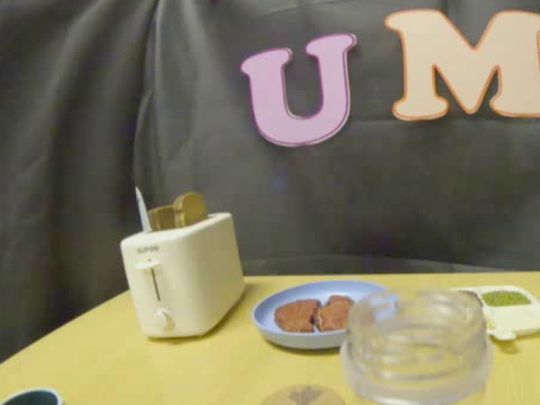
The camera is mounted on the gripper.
Prompt: Is point 294,21 more remote from the camera than point 505,103? Yes or no?
Response: yes

Prompt: Is point 197,392 more remote from the camera than point 269,182? Yes or no?
Response: no

Prompt: Is point 250,379 more remote from the camera than point 364,188? Yes or no?
Response: no

Prompt: Depth reading at point 398,238?
Response: about 79 cm

Prompt: Based on this photo, what's the distance between point 250,379 and point 505,103?
Response: about 70 cm

Prompt: Let me check the distance from point 294,21 to point 197,392.
Response: about 88 cm

Prompt: Estimate how far point 398,238 lies from point 364,188 in the physical scene.
Response: about 14 cm

